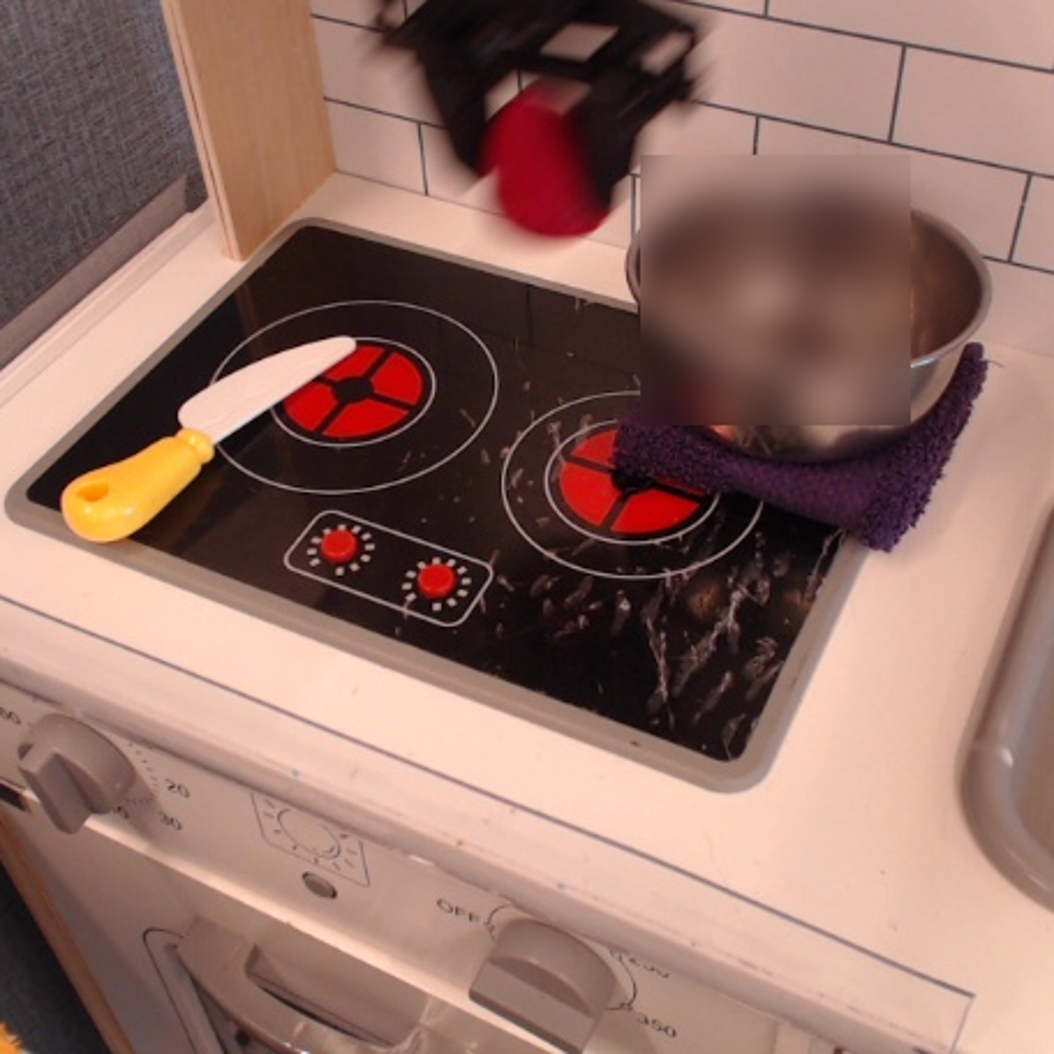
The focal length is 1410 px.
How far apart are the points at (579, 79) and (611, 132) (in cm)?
1.9
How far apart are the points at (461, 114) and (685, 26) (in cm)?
7.8
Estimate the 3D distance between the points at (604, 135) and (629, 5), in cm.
3.7
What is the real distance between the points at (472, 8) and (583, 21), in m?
0.03
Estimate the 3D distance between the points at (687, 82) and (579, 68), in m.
0.03
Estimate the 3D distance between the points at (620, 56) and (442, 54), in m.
0.05
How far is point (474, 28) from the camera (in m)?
0.42
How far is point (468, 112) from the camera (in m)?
0.43
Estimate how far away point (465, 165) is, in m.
0.44
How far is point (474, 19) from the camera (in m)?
0.42
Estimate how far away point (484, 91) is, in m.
0.43
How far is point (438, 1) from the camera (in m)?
0.40
